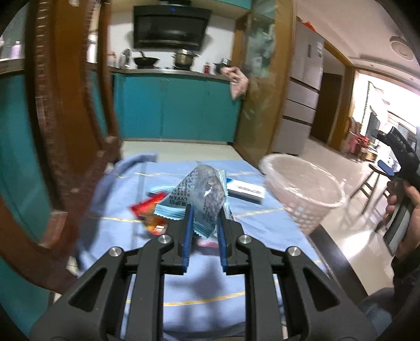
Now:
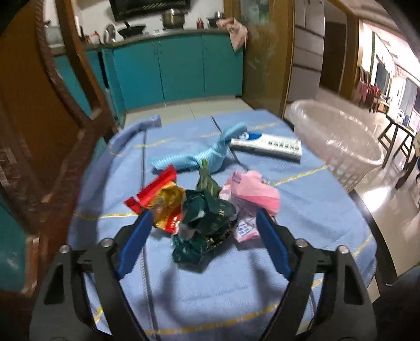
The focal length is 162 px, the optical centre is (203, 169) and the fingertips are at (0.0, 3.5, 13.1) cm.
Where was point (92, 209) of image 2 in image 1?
[96, 211]
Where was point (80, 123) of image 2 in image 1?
[100, 144]
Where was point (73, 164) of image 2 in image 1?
[94, 174]
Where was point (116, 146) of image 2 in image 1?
[120, 170]
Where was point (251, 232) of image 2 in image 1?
[213, 241]
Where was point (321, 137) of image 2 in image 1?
[281, 184]
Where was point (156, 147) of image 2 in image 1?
[152, 177]
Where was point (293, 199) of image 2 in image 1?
[250, 228]
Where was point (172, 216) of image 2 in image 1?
[158, 224]
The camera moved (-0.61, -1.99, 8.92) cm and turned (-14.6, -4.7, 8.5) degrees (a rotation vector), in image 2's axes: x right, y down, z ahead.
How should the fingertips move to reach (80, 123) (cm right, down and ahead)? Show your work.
Same point in image 1: (100, 144)
Lens distortion: too large to triangulate
Depth ~ 18.7 cm
Right of the camera ~ -18.9 cm
Down from the camera ~ -7.0 cm
From the fingertips = (right, down, depth) - fingertips = (-18.9, -7.0, 18.7) - (0.0, 3.5, 13.1) = (-18.9, -10.5, 5.6) cm
Between the fingers? no
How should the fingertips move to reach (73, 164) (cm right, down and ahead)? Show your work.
Same point in image 1: (94, 174)
Lens distortion: too large to triangulate
Depth ~ 15.5 cm
Right of the camera ~ -16.5 cm
Down from the camera ~ -0.5 cm
From the fingertips = (right, down, depth) - fingertips = (-16.5, -0.5, 15.5) - (0.0, 3.5, 13.1) = (-16.5, -4.0, 2.4) cm
Between the fingers? no
